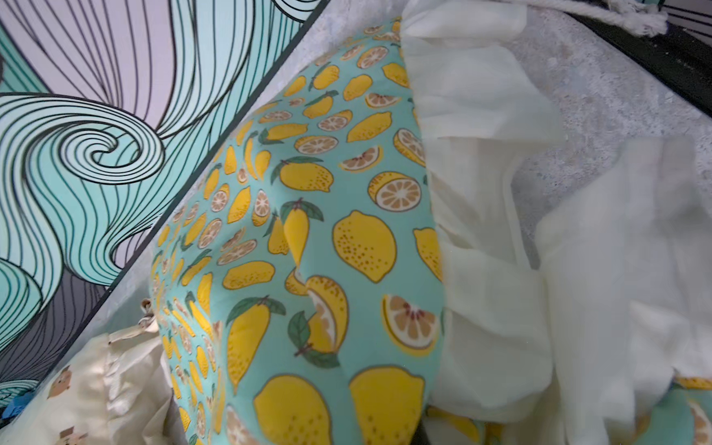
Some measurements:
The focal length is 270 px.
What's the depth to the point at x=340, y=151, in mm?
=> 143 mm.
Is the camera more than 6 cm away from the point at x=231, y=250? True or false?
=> True
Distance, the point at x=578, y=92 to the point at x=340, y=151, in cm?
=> About 17.8 cm, straight-line.
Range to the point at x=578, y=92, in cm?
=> Somewhere near 18.9 cm.
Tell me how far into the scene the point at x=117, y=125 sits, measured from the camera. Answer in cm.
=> About 34.5 cm from the camera.
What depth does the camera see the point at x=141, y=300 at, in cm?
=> It's roughly 41.6 cm from the lens.
